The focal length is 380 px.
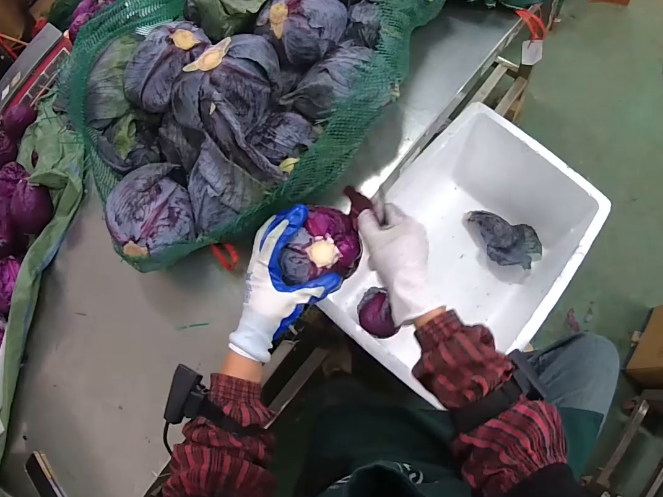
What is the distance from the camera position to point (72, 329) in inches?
23.03

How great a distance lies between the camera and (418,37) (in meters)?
0.62

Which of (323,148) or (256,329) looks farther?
(323,148)

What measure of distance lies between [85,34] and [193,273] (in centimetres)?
48.6

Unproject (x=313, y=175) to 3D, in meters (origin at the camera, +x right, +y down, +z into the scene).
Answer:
(-0.025, -0.094, 0.489)

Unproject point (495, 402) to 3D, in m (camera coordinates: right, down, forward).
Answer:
(0.157, 0.155, 0.328)

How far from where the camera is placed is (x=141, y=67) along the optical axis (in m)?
0.43

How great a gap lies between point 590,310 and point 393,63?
1245 mm

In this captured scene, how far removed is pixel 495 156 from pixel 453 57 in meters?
0.35

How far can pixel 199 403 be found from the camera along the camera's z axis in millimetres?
391

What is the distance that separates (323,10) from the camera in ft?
1.42

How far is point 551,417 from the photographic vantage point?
30.3 centimetres

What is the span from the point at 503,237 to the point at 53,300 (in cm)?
110.1

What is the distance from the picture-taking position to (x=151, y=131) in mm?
541

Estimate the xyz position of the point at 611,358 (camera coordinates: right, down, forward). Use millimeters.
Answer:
(420, 178, 448)

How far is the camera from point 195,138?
0.49 m

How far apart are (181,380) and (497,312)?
824 mm

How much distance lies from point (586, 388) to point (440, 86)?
0.54 m

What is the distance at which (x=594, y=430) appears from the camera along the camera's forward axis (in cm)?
42.0
